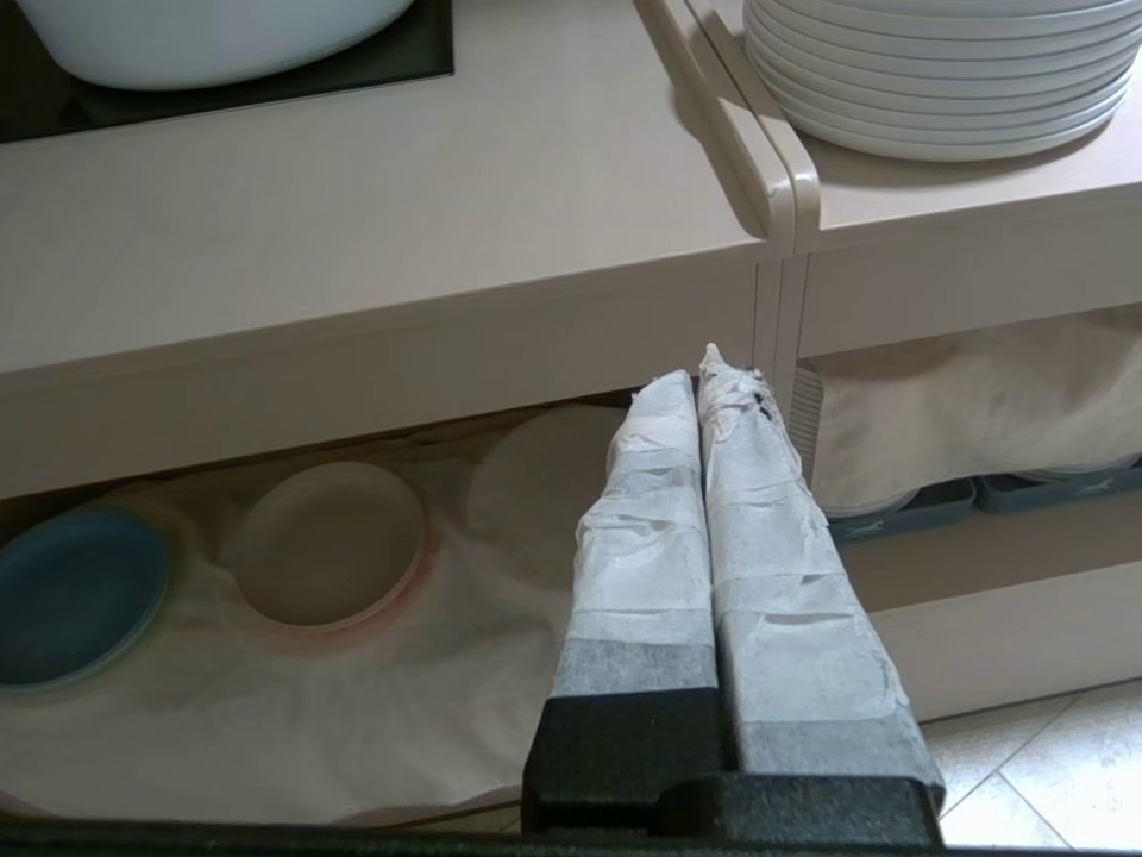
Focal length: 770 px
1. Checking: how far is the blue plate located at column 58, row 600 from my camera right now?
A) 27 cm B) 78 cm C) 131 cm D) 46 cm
B
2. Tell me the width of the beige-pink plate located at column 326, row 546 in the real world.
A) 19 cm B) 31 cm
A
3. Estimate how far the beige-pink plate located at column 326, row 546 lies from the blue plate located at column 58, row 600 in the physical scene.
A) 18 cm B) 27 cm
B
